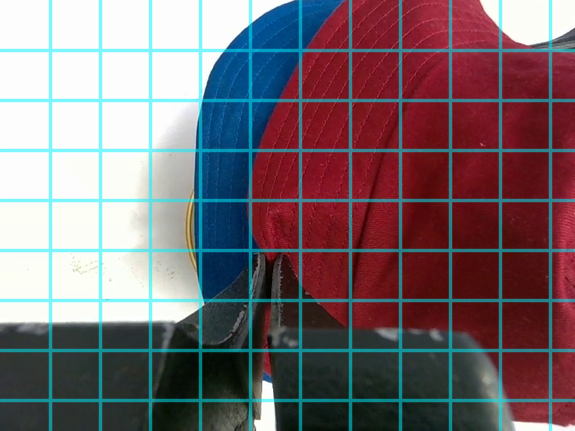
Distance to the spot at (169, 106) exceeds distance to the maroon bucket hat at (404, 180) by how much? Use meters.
0.126

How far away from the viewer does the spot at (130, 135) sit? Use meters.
0.241

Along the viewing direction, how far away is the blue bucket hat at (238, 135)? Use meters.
0.161

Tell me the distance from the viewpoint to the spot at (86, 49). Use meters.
0.224

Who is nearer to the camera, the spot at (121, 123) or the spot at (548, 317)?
spot at (548, 317)

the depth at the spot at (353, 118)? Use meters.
0.143

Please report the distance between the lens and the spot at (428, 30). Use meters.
0.151

